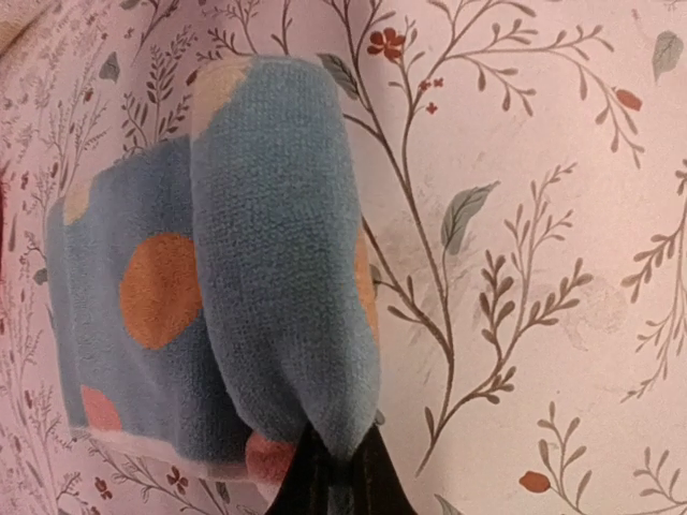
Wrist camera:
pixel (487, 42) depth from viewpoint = 0.110 m.
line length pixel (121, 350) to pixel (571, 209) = 0.174 m.
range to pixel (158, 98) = 0.162 m.
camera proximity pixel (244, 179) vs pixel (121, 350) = Pixel (244, 179).
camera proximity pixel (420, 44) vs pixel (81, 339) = Pixel (420, 44).
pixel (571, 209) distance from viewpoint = 0.098 m.
